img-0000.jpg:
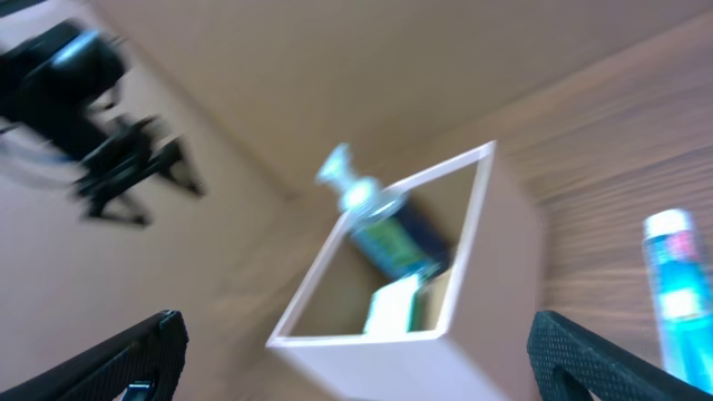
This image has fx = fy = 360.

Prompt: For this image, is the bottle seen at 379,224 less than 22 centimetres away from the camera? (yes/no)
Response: no

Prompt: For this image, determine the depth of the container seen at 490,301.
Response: 23.1 centimetres

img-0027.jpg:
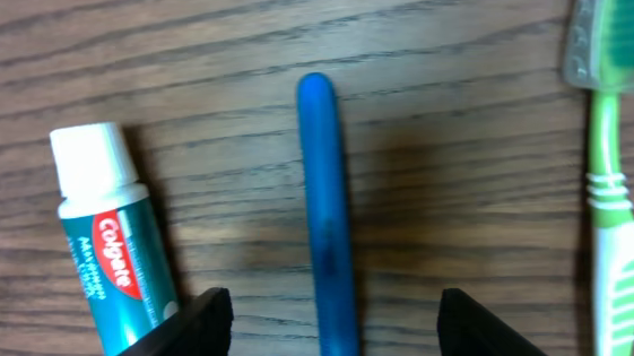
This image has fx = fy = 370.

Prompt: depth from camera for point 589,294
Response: 10.5 centimetres

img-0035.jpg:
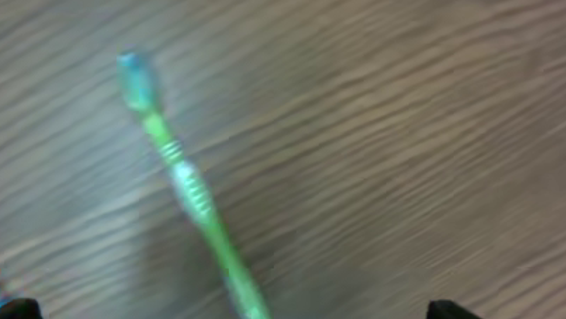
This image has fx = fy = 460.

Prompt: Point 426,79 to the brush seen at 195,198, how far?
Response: 16.4 centimetres

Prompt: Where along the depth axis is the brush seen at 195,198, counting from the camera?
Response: 25.5 centimetres

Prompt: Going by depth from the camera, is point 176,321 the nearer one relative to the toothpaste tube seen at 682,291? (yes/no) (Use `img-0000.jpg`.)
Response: yes

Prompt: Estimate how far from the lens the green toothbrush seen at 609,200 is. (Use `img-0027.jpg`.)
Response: 9.2 centimetres

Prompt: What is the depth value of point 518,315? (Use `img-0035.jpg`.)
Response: 31.1 centimetres

